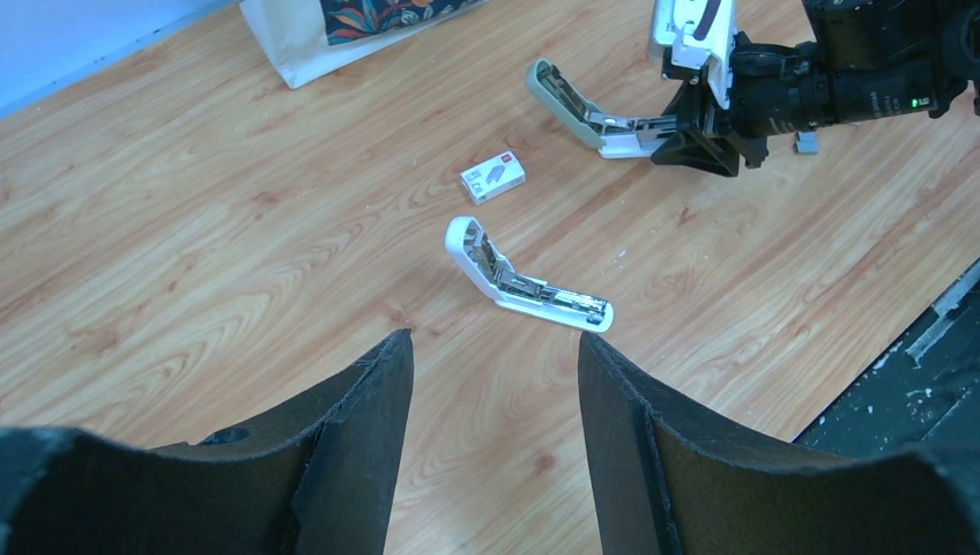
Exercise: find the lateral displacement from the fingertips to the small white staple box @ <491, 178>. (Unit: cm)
0.6 to the left
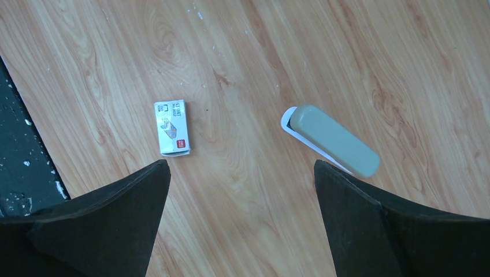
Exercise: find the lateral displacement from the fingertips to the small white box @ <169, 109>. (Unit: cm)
7.0 to the left
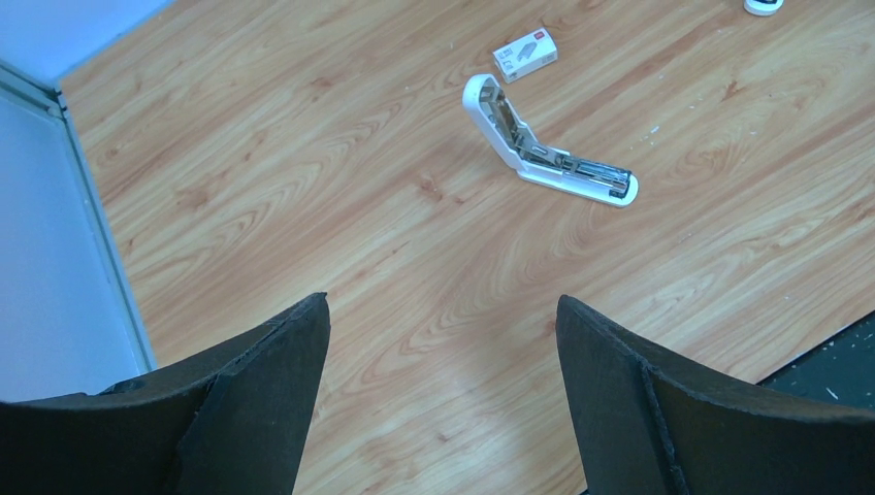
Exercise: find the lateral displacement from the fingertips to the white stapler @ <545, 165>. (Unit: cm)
8.6 to the right
